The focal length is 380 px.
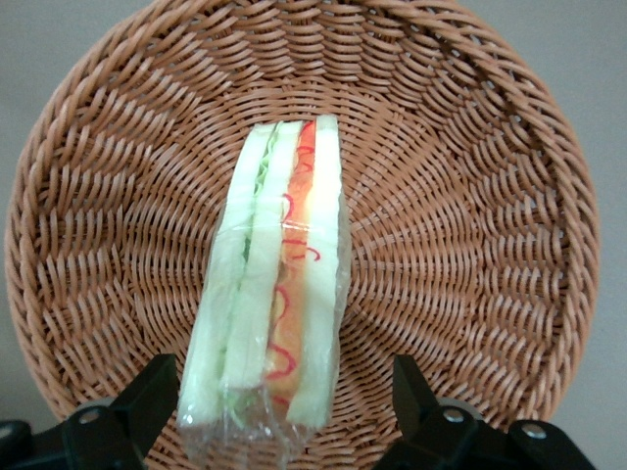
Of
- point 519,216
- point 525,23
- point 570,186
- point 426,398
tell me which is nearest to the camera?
point 426,398

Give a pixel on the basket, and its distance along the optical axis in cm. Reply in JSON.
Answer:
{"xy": [470, 196], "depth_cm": 22.1}

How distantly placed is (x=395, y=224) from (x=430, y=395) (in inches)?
4.67

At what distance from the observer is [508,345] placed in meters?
0.21

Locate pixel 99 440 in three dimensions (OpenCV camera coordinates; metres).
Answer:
(-0.055, 0.050, 0.095)

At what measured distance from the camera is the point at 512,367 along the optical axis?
0.21 meters

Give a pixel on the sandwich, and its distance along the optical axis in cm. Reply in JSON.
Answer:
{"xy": [279, 284], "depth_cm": 13.4}

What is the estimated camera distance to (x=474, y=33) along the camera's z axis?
171mm

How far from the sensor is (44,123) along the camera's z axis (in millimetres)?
179

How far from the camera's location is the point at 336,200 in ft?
0.50

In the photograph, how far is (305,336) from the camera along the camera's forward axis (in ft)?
0.42

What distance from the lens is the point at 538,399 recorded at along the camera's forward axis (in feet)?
0.63

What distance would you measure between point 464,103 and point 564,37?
0.303ft

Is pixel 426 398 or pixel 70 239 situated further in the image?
pixel 70 239

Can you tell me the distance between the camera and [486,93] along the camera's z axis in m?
0.18

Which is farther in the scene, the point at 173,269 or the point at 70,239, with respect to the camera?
the point at 173,269

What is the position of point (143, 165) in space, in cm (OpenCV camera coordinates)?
(-10.0, -4.3, 22.0)

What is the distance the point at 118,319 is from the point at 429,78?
8.78 inches

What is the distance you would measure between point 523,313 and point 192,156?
20.5cm
